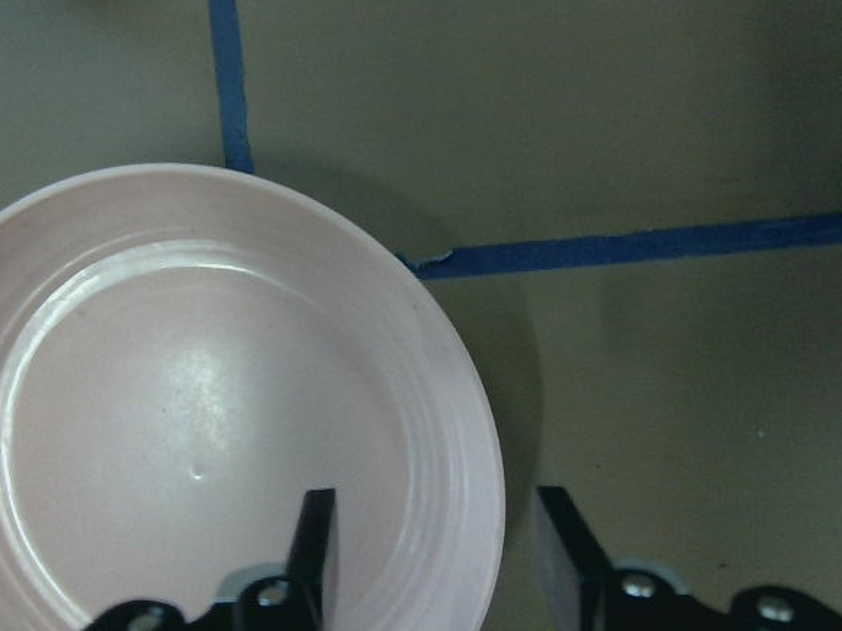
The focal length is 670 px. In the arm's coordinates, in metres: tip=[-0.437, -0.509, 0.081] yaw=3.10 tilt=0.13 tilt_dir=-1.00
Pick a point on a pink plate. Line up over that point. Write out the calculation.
Pink plate: pixel (166, 348)
Spot straight below the gripper: (435, 451)
Error right in the picture: about -0.096 m
Error up in the picture: about 0.036 m
Picture right, in the arm's axes = (cos(yaw), sin(yaw)) = (cos(3.10), sin(3.10)) = (-0.999, 0.042)
Picture up, in the arm's axes = (-sin(yaw), cos(yaw)) = (-0.042, -0.999)
Move = error right * picture right + error up * picture up = -0.096 * (-0.999, 0.042) + 0.036 * (-0.042, -0.999) = (0.094, -0.040) m
New position = tip + move = (-0.437, -0.509) + (0.094, -0.040) = (-0.343, -0.549) m
Length of the move = sqrt(0.094^2 + (-0.040)^2) = 0.102 m
Lined up already (within 0.02 m)? 0.102 >= 0.02, so no
